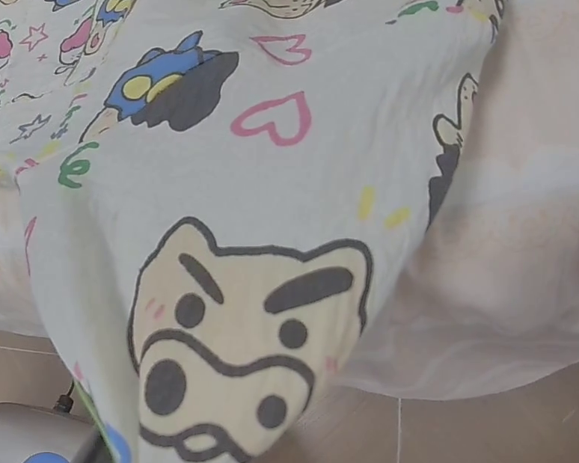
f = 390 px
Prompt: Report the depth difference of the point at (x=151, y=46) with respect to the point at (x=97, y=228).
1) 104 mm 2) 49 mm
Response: 2

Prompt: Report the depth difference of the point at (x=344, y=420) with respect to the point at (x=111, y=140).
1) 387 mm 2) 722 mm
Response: 1

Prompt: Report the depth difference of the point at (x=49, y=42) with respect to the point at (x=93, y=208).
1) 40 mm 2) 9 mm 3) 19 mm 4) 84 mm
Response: 4

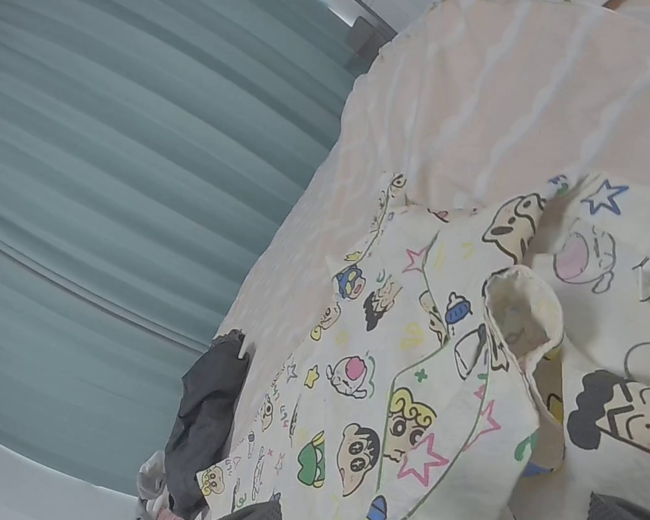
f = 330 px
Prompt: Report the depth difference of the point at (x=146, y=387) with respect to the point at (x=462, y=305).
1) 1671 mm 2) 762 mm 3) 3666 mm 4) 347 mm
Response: 1

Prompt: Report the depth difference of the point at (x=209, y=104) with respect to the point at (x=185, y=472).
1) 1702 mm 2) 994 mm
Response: 2

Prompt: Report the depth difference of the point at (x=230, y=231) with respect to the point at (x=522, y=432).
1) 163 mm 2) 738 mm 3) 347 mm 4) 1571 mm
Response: 4

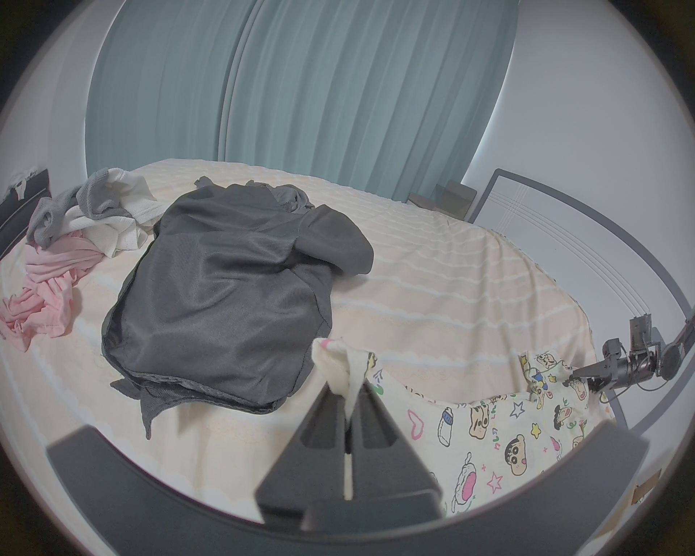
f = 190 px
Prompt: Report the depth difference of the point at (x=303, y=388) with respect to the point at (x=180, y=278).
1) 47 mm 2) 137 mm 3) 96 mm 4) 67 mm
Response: 1

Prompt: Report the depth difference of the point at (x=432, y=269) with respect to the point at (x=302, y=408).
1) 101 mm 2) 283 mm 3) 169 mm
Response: 2

